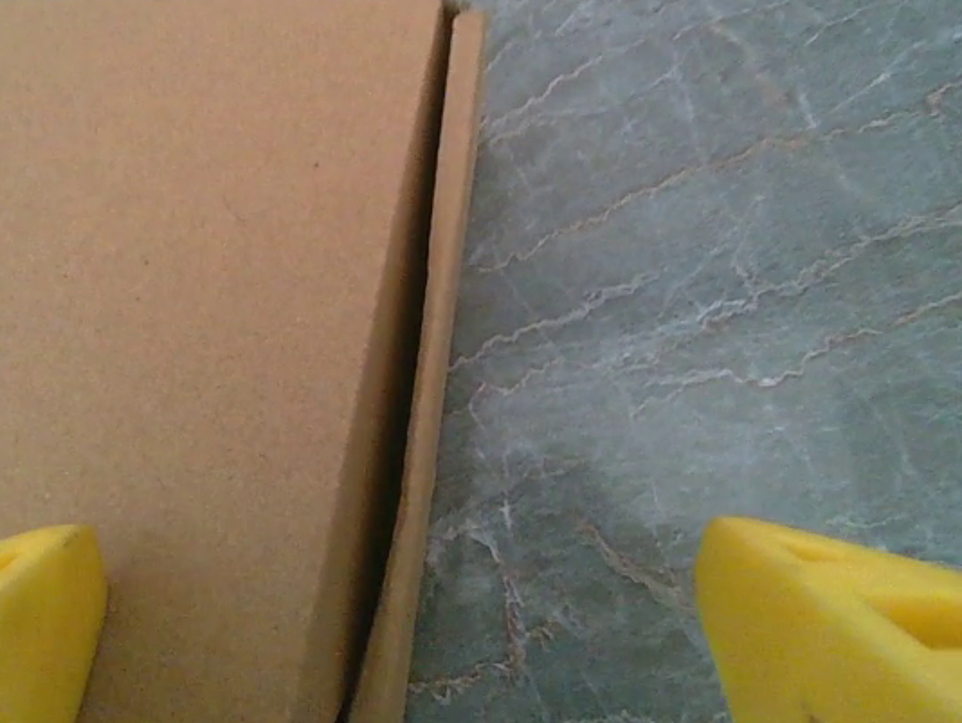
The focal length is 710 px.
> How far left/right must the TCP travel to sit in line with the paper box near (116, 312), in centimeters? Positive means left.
4.6
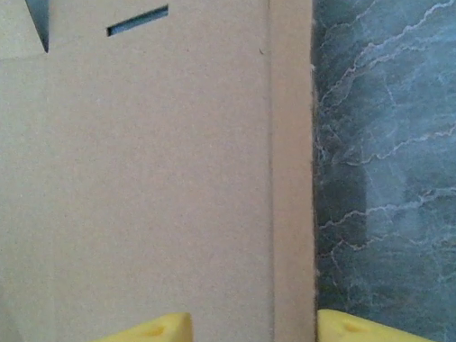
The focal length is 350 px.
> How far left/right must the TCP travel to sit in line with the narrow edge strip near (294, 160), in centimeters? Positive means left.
-1.5
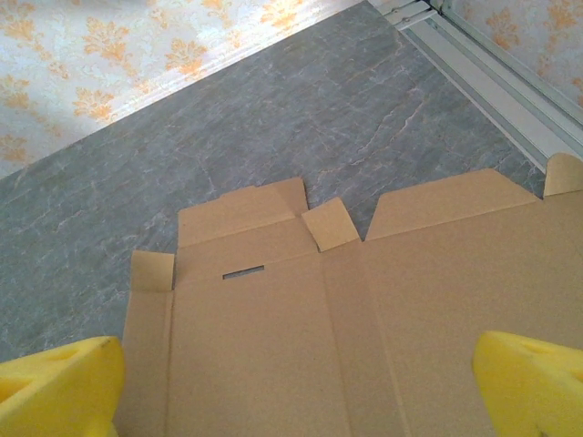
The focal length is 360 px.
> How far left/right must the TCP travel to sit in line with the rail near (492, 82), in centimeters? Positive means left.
-20.5
